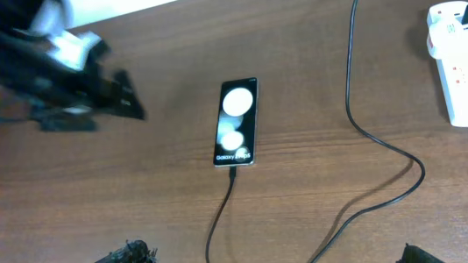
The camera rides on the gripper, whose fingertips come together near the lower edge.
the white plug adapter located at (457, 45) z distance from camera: 399 mm
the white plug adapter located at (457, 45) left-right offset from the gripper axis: Right: 253 mm
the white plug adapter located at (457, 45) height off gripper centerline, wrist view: Up: 45 mm
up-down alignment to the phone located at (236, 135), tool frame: Down: 101 mm
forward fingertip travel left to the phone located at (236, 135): 380 mm
